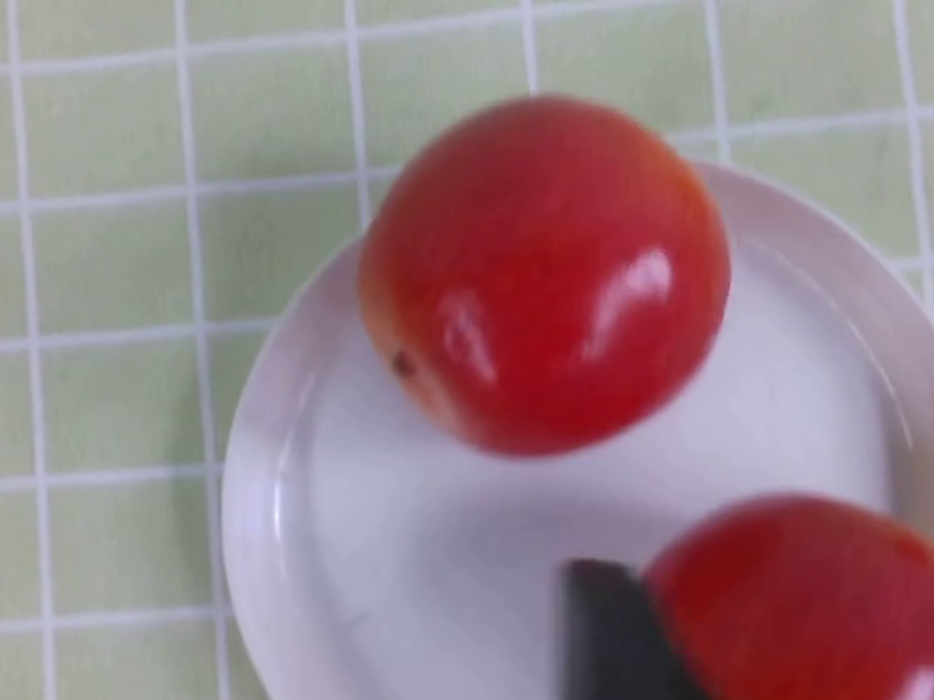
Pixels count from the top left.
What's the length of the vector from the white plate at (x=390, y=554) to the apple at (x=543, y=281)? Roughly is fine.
11 cm
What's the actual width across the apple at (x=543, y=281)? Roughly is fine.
8 cm
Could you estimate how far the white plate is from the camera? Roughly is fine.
30 cm
